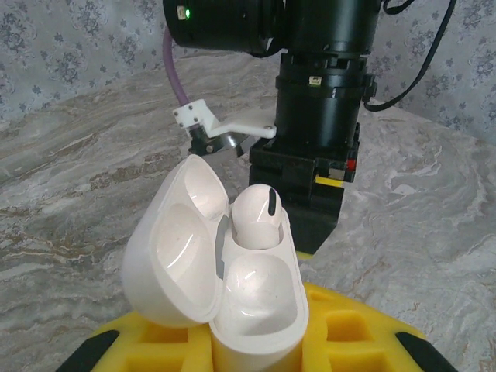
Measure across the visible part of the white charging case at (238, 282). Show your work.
Actual size ≈ 3.9 cm
Edge pixels: (140, 221), (306, 325)
Apparent size = √((306 − 140)² + (325 − 221)²) = 196 px
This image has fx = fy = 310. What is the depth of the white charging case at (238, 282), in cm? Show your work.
Depth = focal length × actual size / apparent size = 310 × 3.9 / 196 = 6.2 cm
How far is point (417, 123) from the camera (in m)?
0.537
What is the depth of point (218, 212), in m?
0.092
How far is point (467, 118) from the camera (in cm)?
58.5
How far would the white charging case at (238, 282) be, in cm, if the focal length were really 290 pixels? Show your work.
Depth = focal length × actual size / apparent size = 290 × 3.9 / 196 = 5.8 cm
